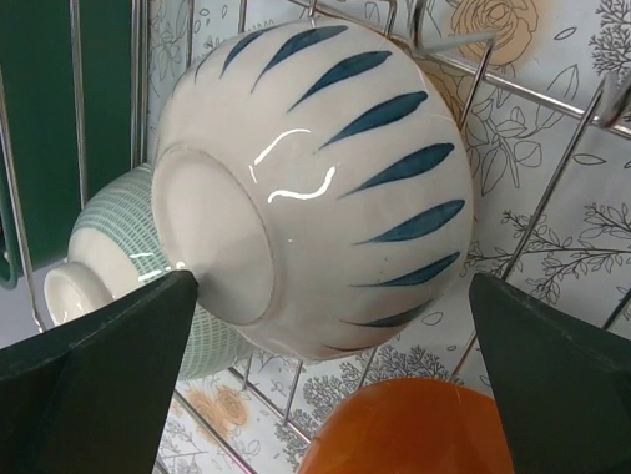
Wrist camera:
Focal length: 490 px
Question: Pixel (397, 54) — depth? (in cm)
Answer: about 13.0 centimeters

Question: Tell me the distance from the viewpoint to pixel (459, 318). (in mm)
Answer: about 190 millimeters

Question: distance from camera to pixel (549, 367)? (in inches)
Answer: about 3.7 inches

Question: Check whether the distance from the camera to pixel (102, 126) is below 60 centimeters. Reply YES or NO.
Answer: YES

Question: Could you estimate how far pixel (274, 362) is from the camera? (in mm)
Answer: about 281 millimeters

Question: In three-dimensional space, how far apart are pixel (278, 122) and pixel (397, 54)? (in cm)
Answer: about 4.0 centimeters

